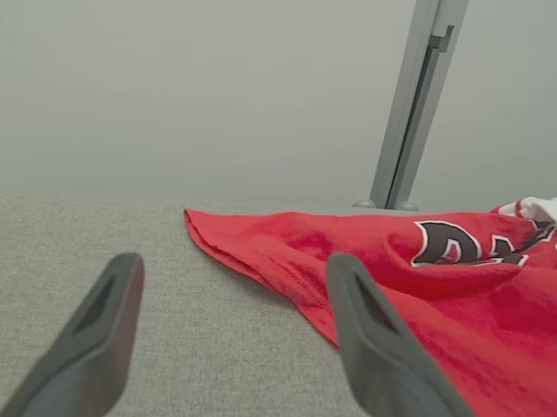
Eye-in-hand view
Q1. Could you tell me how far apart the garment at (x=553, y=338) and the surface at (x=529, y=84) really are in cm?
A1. 53.5

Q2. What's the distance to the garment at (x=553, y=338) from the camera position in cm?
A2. 28.2

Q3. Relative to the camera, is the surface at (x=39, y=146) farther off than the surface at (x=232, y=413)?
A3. Yes

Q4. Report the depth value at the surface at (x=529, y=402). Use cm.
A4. 23.7

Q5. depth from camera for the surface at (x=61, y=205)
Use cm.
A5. 40.1

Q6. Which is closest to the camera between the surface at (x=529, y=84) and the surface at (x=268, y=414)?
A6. surface at (x=268, y=414)

